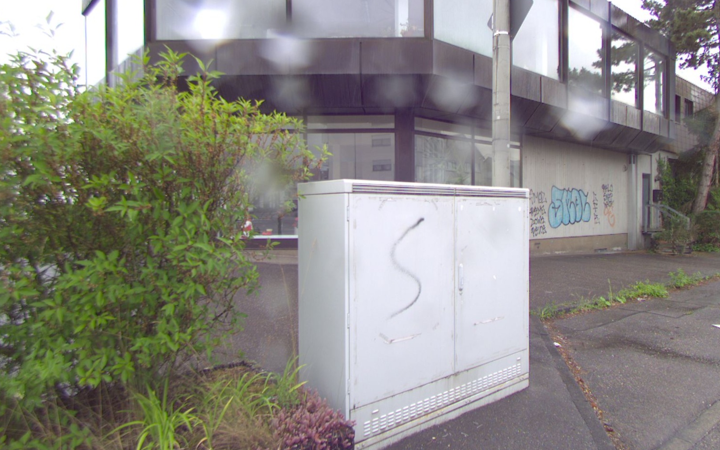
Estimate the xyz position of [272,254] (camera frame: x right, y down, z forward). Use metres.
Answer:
(-0.47, 0.15, 2.55)

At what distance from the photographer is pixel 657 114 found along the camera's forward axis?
15263mm

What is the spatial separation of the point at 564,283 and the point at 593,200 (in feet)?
27.6

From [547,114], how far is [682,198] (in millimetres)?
12282

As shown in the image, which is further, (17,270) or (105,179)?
(17,270)

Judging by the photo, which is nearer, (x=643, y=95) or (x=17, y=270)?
(x=17, y=270)

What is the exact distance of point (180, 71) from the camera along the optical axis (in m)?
2.00

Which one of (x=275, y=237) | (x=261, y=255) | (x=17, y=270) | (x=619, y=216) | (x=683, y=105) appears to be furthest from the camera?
(x=683, y=105)

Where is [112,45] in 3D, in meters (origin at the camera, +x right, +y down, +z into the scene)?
(-1.04, -0.73, 2.03)

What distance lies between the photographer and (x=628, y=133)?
47.8 ft

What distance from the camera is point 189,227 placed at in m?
2.01

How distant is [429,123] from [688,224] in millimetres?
10273

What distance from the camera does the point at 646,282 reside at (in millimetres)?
8601

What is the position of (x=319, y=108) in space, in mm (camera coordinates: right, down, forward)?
(-845, -2400, 10067)

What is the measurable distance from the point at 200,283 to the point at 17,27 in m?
5.63

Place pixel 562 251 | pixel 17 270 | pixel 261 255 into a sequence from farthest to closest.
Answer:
pixel 562 251 → pixel 261 255 → pixel 17 270

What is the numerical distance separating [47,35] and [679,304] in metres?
8.62

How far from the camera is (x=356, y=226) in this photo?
8.54 feet

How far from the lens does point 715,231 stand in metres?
16.9

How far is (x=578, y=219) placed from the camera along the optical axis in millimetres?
14851

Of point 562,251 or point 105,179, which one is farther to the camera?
point 562,251

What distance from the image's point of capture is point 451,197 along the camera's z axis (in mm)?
3078

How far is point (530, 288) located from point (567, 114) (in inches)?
250
